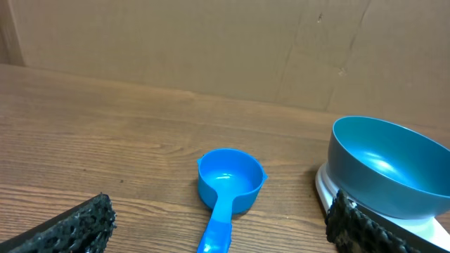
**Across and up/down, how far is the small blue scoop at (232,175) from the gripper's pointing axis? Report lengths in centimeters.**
1.0 centimeters right and 13.8 centimeters down.

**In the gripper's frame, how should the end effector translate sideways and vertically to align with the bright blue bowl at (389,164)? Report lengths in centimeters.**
26.5 centimeters right and 14.2 centimeters down.

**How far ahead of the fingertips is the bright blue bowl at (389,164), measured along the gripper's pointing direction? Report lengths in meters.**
0.231 meters.

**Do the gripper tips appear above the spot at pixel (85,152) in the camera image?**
No.

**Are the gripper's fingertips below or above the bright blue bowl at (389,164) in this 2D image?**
Below.

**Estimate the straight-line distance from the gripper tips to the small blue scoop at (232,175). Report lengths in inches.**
9.5 inches.

